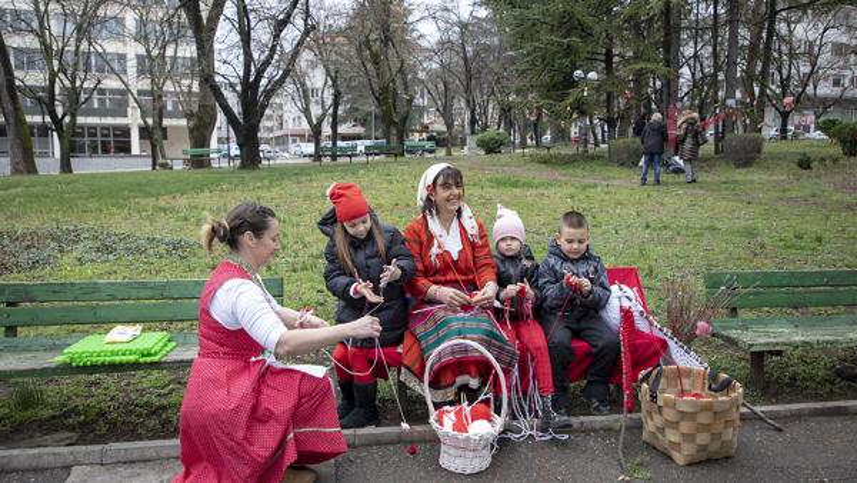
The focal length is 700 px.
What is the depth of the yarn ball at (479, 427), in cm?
368.9
